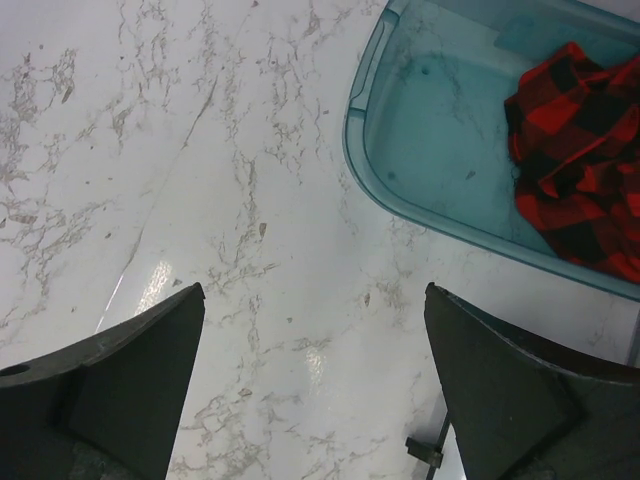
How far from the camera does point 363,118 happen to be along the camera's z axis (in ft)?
1.096

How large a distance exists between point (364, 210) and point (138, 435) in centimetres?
33.8

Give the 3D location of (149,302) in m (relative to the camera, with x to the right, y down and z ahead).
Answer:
(-0.167, 0.061, 0.385)

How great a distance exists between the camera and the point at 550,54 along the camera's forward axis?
1.341ft

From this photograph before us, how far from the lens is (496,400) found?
0.091m

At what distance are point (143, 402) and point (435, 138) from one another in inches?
15.69

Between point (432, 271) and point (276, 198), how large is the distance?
17.9 centimetres

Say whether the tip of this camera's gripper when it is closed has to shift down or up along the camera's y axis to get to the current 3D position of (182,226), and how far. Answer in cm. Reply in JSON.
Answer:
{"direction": "up", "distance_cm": 3.5}

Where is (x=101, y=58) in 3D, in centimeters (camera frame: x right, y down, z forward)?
(-23.2, -19.6, 41.4)

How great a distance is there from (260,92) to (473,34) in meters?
0.238

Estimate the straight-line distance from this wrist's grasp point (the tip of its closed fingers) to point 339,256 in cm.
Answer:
25.4

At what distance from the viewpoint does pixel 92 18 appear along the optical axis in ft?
1.376

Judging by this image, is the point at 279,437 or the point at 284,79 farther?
the point at 284,79

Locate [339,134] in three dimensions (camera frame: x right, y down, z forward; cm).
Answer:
(2.3, -11.4, 41.9)

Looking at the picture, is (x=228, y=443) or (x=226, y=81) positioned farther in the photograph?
(x=226, y=81)

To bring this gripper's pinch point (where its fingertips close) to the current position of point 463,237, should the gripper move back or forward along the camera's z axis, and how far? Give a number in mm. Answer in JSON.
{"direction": "forward", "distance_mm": 183}

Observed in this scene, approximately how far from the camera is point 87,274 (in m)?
0.385

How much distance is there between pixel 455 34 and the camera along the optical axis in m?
0.428

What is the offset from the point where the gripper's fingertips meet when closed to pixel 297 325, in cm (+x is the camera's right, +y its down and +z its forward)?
(-1.9, 6.4, 24.2)

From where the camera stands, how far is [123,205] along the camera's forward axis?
39.6 cm

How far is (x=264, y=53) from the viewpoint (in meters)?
0.426

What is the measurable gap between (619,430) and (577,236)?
1.231ft

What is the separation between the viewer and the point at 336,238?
1.327ft

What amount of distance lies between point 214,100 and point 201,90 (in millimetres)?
18

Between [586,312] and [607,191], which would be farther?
[586,312]
